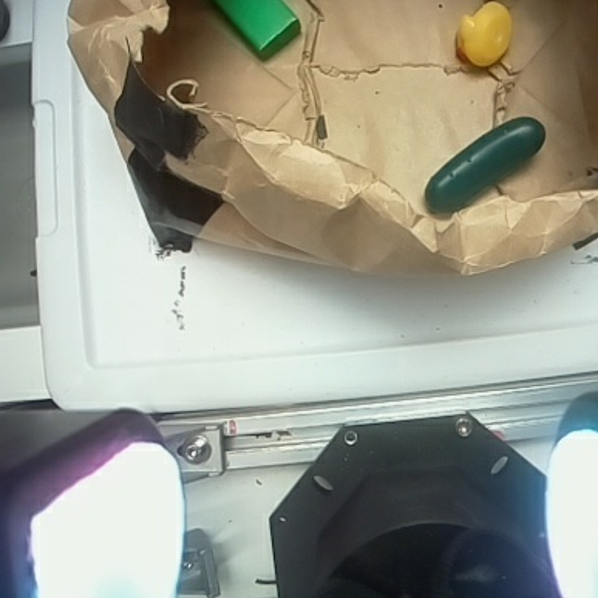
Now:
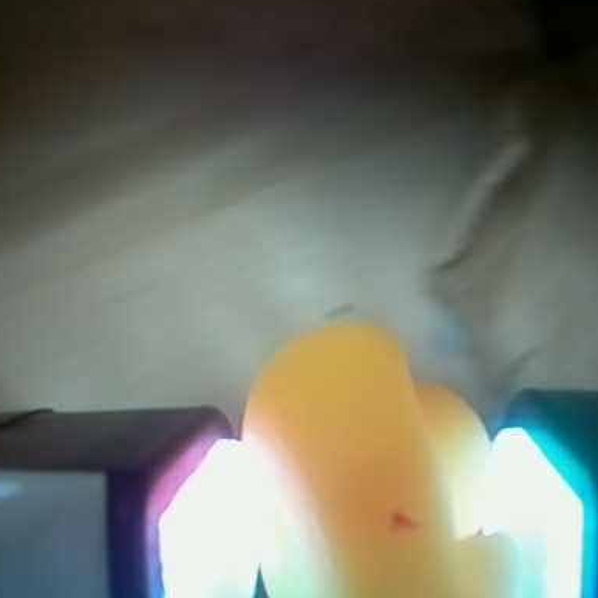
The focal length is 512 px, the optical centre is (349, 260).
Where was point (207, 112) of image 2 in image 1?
out of view
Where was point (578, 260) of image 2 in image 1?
[529, 21]
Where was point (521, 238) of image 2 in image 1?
[512, 7]
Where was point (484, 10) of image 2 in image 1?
out of view
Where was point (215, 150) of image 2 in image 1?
out of view
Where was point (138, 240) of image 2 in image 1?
out of view
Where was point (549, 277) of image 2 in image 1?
[517, 23]
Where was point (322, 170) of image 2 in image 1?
out of view
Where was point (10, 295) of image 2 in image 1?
out of view
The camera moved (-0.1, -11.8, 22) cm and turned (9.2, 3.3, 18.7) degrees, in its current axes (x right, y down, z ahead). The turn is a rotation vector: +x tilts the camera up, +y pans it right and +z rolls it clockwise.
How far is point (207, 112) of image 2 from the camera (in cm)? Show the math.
Same point in image 1: out of view, so can't triangulate
Depth by eye ≈ 10.6 cm
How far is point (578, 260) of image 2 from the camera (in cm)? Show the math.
Same point in image 1: (529, 21)
Lens distortion: too large to triangulate
Depth by eye ≈ 10.5 cm
